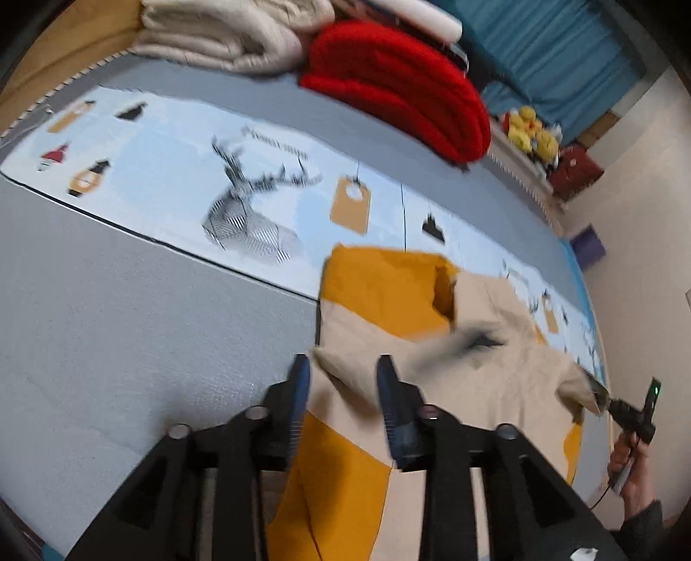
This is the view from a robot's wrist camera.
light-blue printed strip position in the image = [259, 181]
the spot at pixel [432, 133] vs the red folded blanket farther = the spot at pixel [432, 133]
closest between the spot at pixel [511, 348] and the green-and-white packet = no green-and-white packet visible
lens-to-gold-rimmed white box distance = not visible
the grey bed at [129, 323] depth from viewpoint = 7.1 inches
